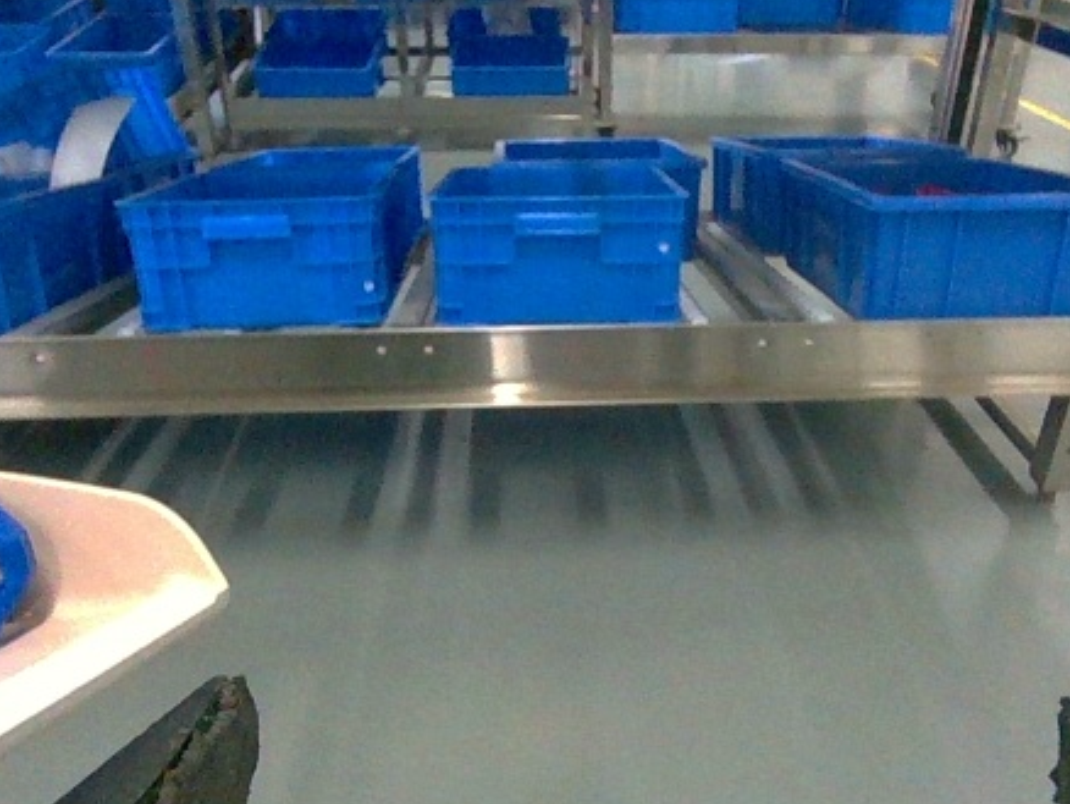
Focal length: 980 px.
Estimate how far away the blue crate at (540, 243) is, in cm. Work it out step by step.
Actual span ≈ 29.5 cm
Opposite edges: (436, 243), (680, 243)
Span in the image = 680 - 436 = 244 px
Distance = focal length · actual span / span in the image = 980 · 29.5 / 244 = 118.5 cm
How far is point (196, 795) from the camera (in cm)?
8.5
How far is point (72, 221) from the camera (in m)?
1.337
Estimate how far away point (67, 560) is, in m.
0.282
